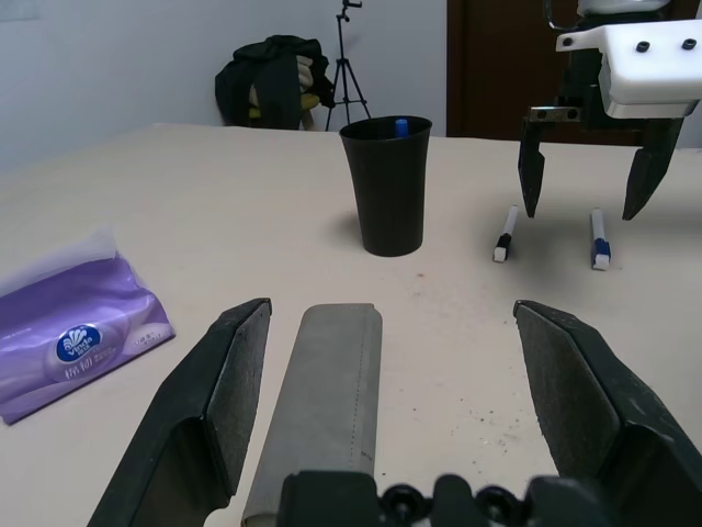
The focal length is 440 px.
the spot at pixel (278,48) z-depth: 5.4 ft
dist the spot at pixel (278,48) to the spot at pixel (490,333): 5.5 ft
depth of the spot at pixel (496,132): 7.0 ft
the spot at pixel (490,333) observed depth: 1.0 ft
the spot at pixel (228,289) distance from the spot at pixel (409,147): 0.7 ft
